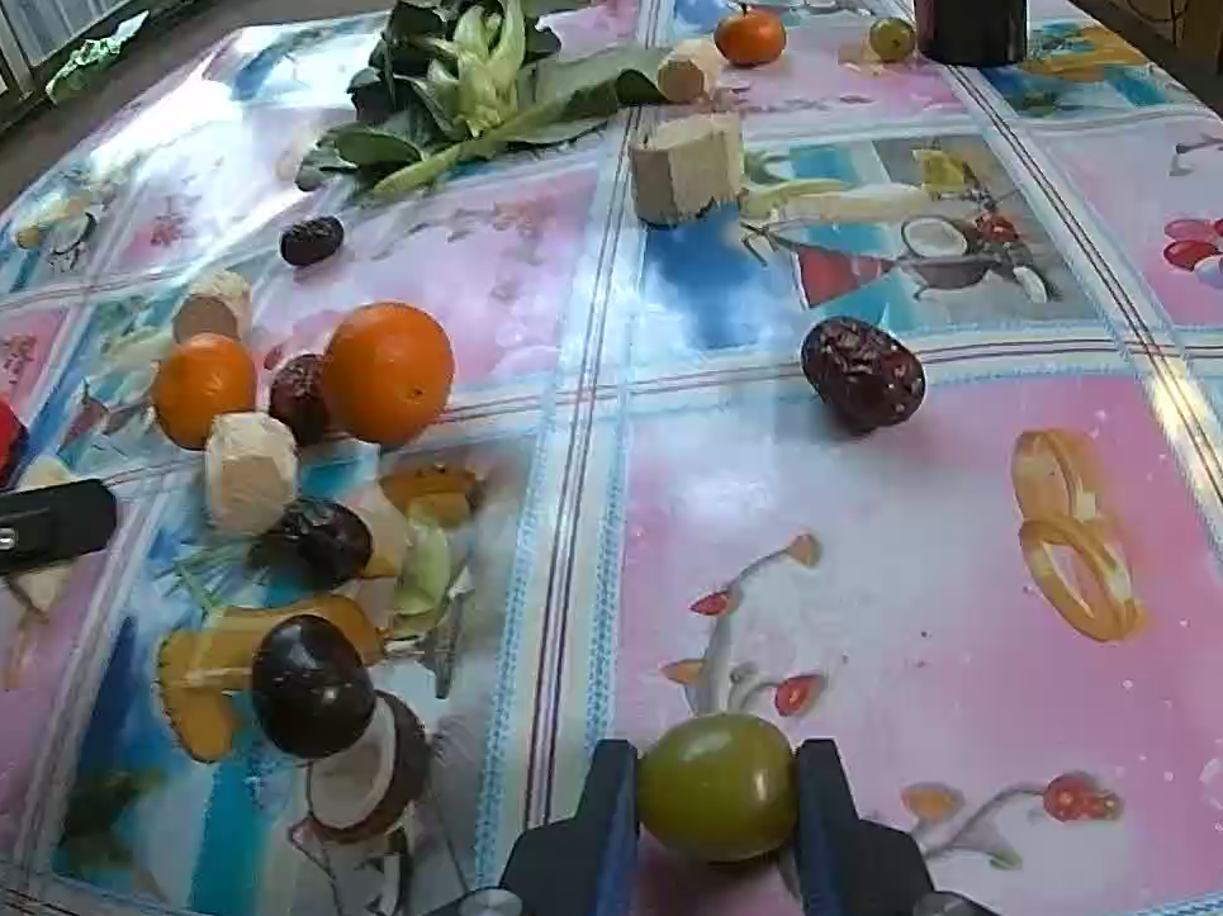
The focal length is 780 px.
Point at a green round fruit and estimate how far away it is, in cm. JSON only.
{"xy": [715, 789], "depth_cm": 10.7}
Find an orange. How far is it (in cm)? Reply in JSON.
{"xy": [390, 355], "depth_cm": 16.4}
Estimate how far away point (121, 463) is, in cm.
20.9
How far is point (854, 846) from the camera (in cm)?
9.1
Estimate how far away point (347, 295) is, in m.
0.23
